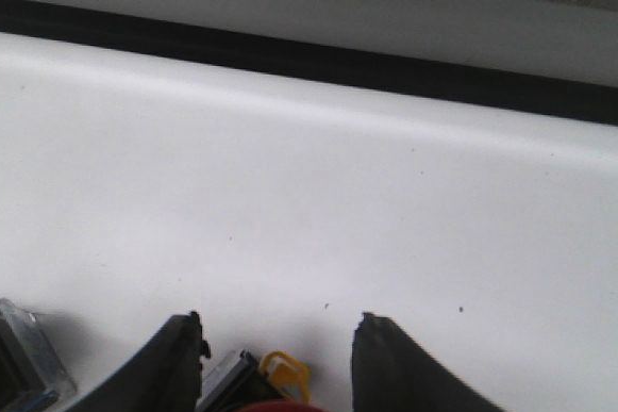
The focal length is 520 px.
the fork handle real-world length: not in frame
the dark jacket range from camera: not in this picture
